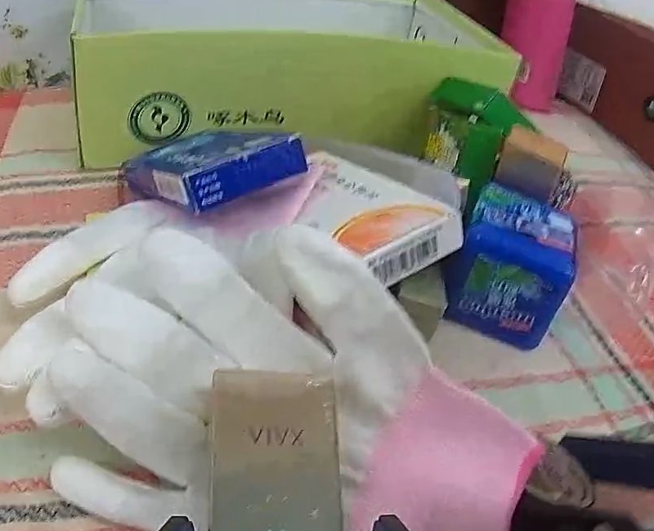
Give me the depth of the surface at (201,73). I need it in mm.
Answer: 319 millimetres
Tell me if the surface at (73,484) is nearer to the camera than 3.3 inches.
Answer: No
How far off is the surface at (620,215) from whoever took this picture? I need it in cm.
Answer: 42.5 centimetres
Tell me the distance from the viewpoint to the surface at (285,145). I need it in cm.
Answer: 25.7 centimetres
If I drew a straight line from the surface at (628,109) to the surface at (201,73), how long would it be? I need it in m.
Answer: 0.409 metres
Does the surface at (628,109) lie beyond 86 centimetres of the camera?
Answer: No
